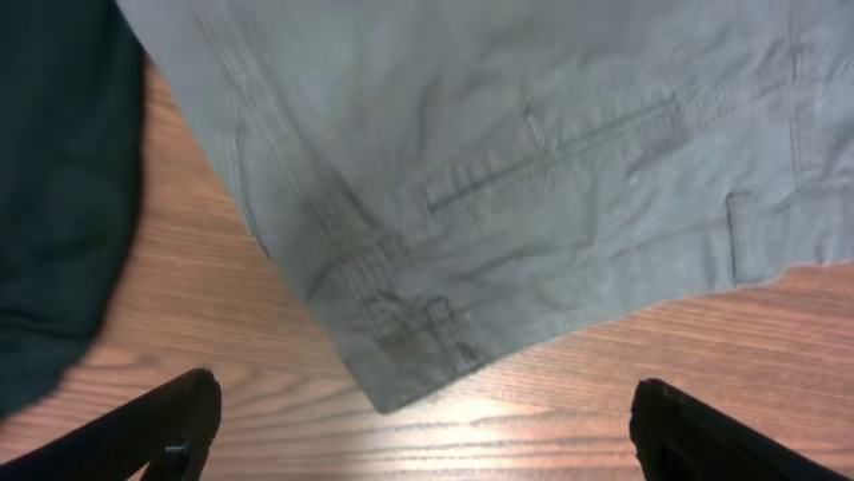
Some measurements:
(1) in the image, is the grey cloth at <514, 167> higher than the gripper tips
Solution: Yes.
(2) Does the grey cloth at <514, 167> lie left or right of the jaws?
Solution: That's right.
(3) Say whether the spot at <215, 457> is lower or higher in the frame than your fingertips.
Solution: In the frame, the spot at <215, 457> appears lower than the fingertips.
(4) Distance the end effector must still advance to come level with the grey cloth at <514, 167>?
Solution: Approx. 15.3 centimetres.
